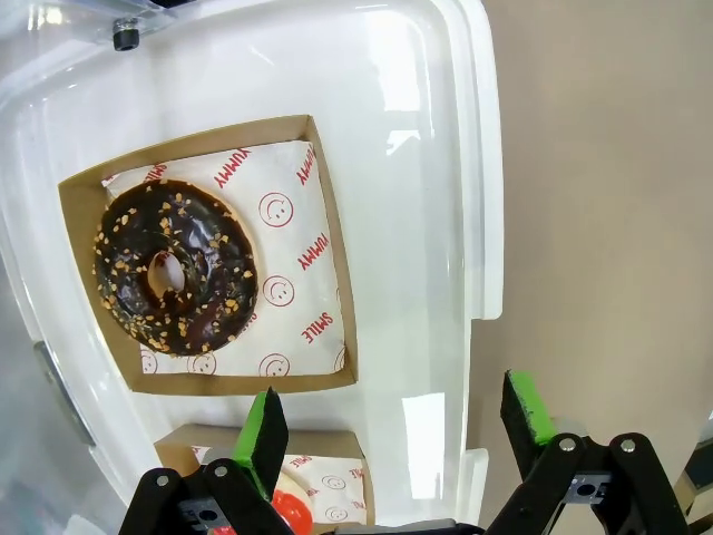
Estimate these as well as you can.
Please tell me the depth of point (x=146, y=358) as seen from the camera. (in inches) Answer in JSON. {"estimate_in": 8.6}
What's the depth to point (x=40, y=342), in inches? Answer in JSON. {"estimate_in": 8.9}
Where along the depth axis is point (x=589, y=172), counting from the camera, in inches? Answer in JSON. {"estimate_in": 7.5}
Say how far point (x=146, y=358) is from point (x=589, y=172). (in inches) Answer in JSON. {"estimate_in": 10.9}
